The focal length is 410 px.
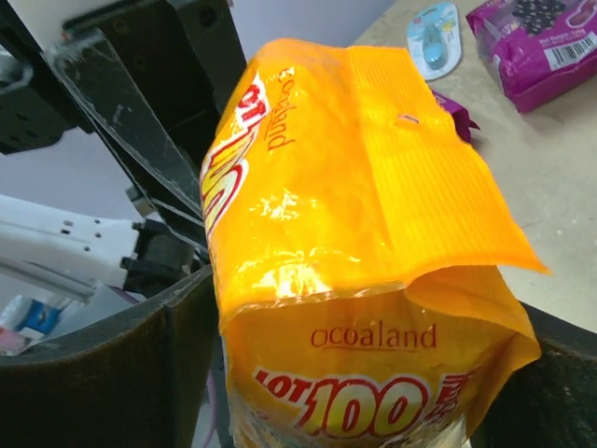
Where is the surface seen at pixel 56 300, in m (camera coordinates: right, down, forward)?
(-0.462, 0.146, 0.813)

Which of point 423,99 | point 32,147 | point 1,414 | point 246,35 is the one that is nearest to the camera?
point 1,414

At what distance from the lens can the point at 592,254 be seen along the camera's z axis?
0.319m

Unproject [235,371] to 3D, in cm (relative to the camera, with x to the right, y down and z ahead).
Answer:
(-1.3, 3.0, 8.2)

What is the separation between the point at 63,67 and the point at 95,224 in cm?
34.2

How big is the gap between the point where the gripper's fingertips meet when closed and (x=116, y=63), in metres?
0.109

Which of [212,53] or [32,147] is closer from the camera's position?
[212,53]

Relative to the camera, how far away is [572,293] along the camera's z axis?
0.314 metres

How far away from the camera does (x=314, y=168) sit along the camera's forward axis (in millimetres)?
90

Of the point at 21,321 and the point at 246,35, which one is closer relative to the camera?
the point at 246,35

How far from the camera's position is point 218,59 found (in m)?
0.170

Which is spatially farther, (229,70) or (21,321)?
(21,321)

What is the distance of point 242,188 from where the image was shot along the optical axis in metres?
0.096

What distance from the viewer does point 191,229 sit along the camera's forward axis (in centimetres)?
21.0

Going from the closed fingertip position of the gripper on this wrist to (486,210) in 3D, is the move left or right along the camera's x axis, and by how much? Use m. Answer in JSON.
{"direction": "right", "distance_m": 0.024}

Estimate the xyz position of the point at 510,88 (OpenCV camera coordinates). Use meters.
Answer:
(0.215, -0.138, 0.392)

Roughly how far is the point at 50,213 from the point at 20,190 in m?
0.278

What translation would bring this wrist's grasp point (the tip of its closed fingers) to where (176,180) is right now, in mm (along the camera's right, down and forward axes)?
(-61, -35, 19)

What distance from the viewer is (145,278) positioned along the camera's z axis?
45.2 centimetres

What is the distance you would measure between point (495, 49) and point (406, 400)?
43.9cm

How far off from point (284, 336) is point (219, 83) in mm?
130

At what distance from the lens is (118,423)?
0.265ft

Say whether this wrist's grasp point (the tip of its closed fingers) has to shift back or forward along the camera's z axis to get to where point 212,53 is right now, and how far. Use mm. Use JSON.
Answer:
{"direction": "forward", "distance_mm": 19}

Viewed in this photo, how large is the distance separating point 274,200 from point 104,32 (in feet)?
0.380

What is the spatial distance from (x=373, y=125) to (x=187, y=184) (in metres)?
0.094

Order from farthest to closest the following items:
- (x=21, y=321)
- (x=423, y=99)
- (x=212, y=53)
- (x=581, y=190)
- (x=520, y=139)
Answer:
(x=21, y=321) → (x=520, y=139) → (x=581, y=190) → (x=212, y=53) → (x=423, y=99)

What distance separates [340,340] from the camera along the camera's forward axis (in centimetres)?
7.3
